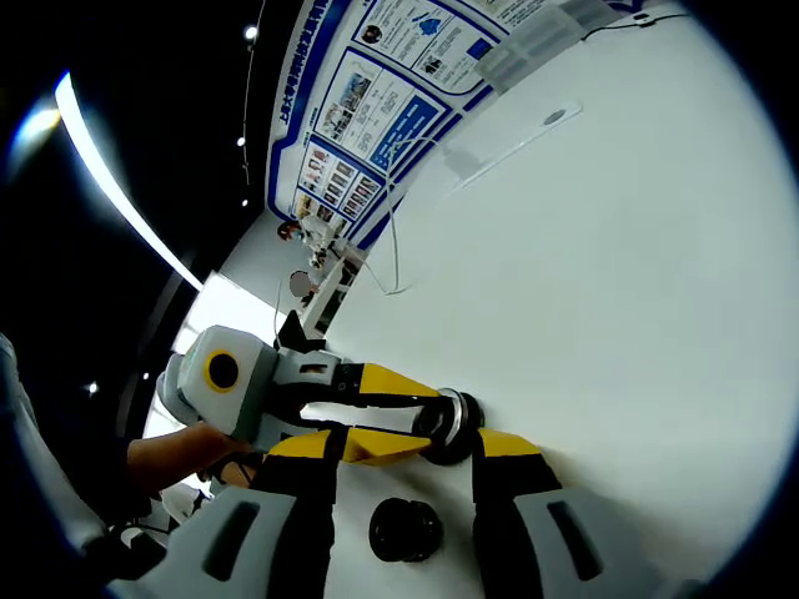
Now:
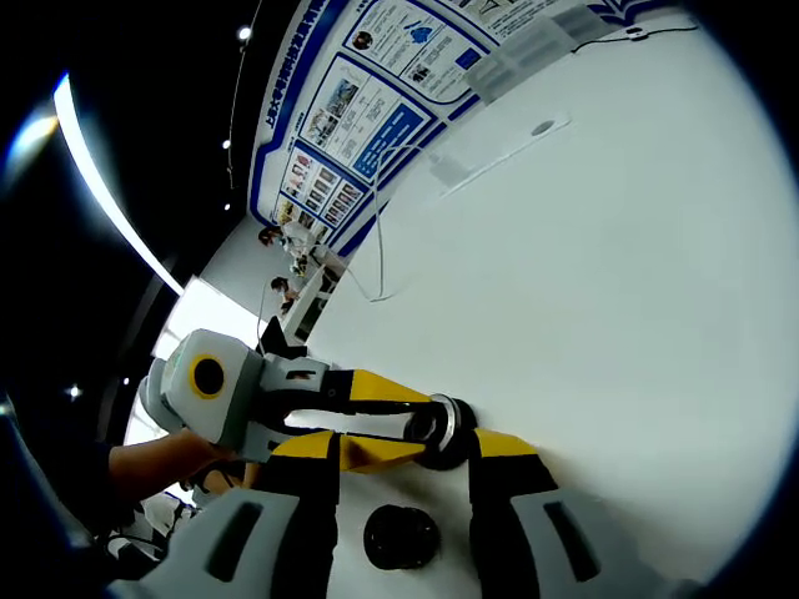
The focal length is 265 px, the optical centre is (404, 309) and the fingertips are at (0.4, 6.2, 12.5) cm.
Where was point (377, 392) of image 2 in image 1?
[386, 386]
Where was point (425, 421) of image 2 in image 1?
[432, 415]
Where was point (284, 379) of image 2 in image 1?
[297, 373]
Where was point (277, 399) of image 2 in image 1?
[292, 392]
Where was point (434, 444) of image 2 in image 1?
[440, 438]
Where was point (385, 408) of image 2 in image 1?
[394, 401]
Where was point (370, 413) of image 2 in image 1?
[380, 406]
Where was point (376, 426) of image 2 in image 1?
[386, 418]
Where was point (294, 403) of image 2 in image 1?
[308, 396]
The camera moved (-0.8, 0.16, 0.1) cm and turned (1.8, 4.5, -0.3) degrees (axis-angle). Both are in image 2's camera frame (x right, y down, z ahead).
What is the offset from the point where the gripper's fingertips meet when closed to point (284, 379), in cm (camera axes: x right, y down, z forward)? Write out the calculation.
Same point in image 1: (297, 373)
Lens distortion: too large to triangulate
Depth ≈ 16.3 cm
Right of the camera ≈ -8.2 cm
Down from the camera ≈ 4.8 cm
Offset = (right, down, depth) − fingertips = (-8.2, 4.8, 16.3) − (0.4, 6.2, 12.5) = (-8.6, -1.4, 3.8) cm
Between the fingers? no
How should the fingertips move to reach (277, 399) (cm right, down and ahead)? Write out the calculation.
Same point in image 1: (292, 392)
Lens distortion: too large to triangulate
Depth ≈ 16.3 cm
Right of the camera ≈ -8.9 cm
Down from the camera ≈ 6.3 cm
Offset = (right, down, depth) − fingertips = (-8.9, 6.3, 16.3) − (0.4, 6.2, 12.5) = (-9.3, 0.1, 3.8) cm
Between the fingers? no
